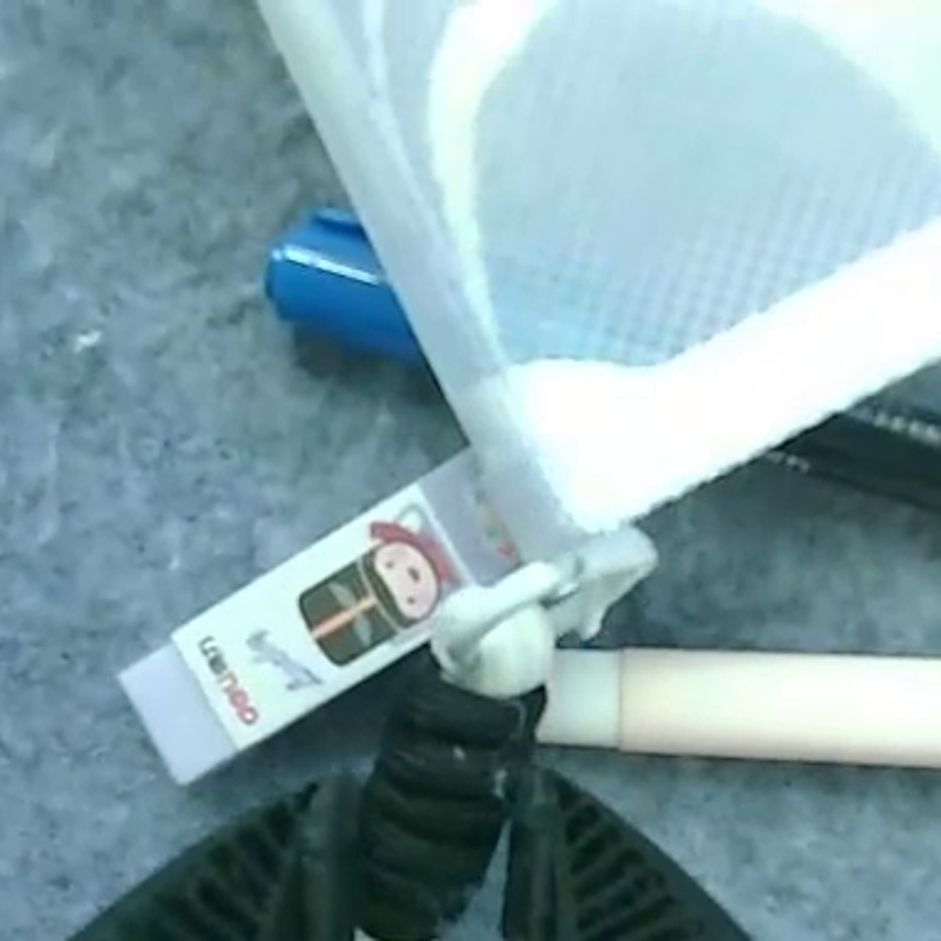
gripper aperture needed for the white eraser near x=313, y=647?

16 mm

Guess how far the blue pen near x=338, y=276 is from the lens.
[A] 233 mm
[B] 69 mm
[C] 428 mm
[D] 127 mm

D

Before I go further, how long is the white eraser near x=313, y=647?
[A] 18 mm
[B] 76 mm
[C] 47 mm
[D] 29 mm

C

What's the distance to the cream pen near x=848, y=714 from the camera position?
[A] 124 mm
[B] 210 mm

A

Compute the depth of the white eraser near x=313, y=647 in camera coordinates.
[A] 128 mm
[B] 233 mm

A

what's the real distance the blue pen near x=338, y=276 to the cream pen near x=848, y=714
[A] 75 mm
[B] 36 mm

A

